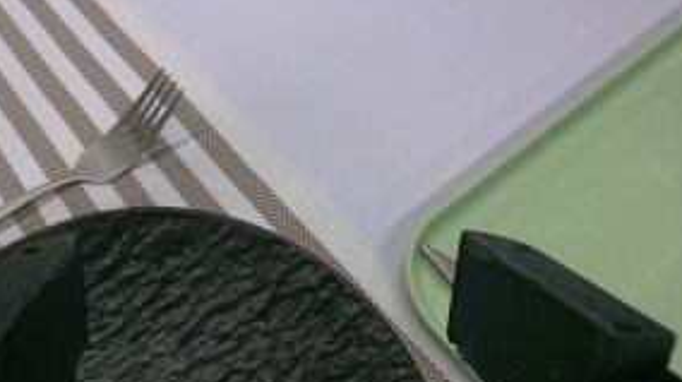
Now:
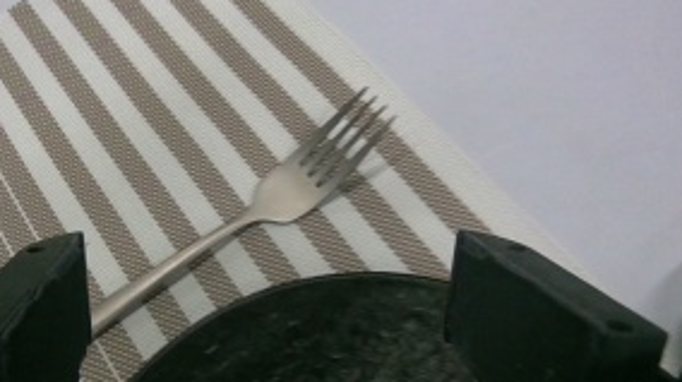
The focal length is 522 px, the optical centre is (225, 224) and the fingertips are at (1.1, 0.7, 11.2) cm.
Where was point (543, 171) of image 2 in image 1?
[314, 142]
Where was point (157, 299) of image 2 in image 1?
out of view
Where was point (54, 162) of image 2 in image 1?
out of view
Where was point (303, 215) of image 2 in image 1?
[117, 176]
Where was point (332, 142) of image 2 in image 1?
[142, 113]
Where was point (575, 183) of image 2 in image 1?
[337, 151]
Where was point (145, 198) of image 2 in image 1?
out of view
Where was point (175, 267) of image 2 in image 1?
[1, 216]
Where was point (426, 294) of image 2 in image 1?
[196, 223]
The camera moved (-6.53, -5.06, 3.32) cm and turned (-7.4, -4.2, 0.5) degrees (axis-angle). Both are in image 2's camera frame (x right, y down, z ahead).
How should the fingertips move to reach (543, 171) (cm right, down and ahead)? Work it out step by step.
Same point in image 1: (314, 142)
Lens distortion: small
Corrected for the turn = (314, 142) rotated by (7.4, 4.2, -0.5) degrees = (356, 68)
Parallax in x = 356 - 543 = -187 px
Pixels from centre = 356 - 225 = 131 px
Depth = (focal length * move right - pixels from centre * move ahead) / parallax = (522 * (-6.53) - 131 * 3.32) / (-187) = (-3408.66 - 434.92) / (-187) = -3843.58 / (-187) = 20.6 cm
Right of the camera = (x - centre x) * depth / focal length = (543 - 225) * 20.6 / 522 = 12.5 cm
Down from the camera = (y - centre y) * depth / focal length = (171 - 224) * 20.6 / 522 = -2.1 cm
From the fingertips = (right, down, depth) - fingertips = (12.5, -2.1, 20.6) - (1.1, 0.7, 11.2) = (11.4, -2.8, 9.4) cm
Between the fingers? no
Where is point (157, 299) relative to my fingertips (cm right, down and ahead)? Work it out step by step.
Same point in image 1: out of view, so can't triangulate
Depth: about 20.8 cm
Right of the camera = (x - centre x) * depth / focal length = (157 - 225) * 20.8 / 522 = -2.7 cm
Down from the camera = (y - centre y) * depth / focal length = (299 - 224) * 20.8 / 522 = 3.0 cm
From the fingertips = (right, down, depth) - fingertips = (-2.7, 3.0, 20.8) - (1.1, 0.7, 11.2) = (-3.8, 2.3, 9.6) cm
Between the fingers? no
